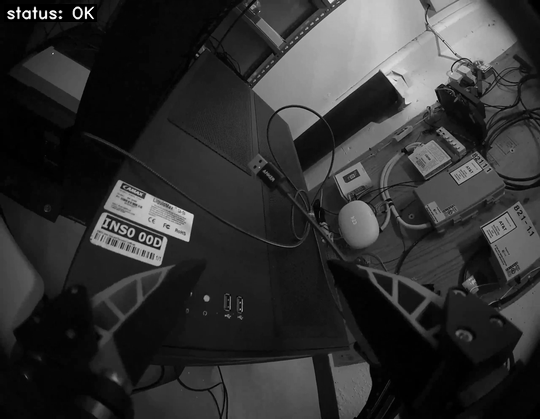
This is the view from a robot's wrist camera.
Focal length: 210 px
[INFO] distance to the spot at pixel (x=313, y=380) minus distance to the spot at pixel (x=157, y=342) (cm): 94.9
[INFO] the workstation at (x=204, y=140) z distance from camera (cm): 26.7
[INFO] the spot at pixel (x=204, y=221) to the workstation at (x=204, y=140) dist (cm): 12.5
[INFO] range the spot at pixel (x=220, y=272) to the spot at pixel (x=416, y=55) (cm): 205.2
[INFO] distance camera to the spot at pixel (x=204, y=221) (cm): 19.8
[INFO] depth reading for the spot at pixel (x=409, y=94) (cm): 137.0
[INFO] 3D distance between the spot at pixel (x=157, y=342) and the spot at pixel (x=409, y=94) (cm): 193.2
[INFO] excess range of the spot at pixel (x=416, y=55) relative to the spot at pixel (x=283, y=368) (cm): 36.5
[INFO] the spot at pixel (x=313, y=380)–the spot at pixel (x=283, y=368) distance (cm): 25.9
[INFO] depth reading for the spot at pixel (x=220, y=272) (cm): 18.2
